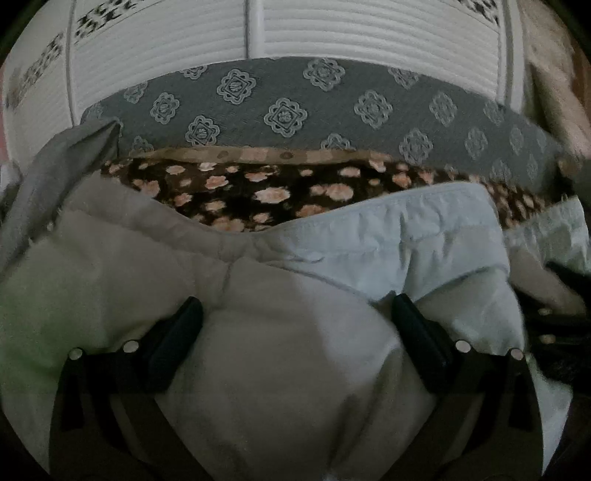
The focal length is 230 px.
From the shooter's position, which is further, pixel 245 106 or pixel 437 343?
pixel 245 106

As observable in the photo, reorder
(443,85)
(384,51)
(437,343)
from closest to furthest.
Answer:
(437,343) → (443,85) → (384,51)

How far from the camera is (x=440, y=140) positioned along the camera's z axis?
1.476 feet

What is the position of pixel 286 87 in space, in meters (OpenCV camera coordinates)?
(-0.020, -0.326, 0.420)

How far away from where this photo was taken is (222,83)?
0.411 meters

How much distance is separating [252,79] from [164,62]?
548mm

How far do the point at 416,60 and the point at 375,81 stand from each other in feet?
1.243

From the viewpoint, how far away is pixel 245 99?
17.12 inches

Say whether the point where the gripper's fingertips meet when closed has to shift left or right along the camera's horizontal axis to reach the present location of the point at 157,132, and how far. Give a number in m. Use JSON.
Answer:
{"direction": "left", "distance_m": 0.356}

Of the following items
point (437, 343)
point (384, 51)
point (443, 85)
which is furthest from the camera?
point (384, 51)

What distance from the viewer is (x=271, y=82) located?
1.354 feet

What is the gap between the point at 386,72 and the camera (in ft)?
1.244

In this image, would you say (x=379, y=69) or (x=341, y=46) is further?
(x=341, y=46)

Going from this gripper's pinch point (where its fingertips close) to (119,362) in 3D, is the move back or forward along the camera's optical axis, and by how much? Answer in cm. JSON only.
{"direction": "back", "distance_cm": 8.0}

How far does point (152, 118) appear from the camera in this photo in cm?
44.3

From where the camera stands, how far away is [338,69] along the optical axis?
0.389 meters

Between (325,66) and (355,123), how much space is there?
0.149 meters

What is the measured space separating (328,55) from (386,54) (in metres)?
0.204

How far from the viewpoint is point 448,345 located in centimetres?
6.5

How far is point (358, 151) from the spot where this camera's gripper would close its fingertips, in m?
0.445

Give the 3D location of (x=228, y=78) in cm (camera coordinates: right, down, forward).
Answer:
(-15.0, -35.8, 40.7)

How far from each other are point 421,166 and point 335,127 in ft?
0.742

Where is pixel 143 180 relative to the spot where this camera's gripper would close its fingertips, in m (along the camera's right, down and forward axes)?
(-0.270, -0.136, 0.201)

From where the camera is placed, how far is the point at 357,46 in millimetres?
535

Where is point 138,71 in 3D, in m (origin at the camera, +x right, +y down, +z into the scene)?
(-0.644, -0.680, 0.574)

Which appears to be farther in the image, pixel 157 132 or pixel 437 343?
pixel 157 132

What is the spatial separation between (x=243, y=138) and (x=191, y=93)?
179mm
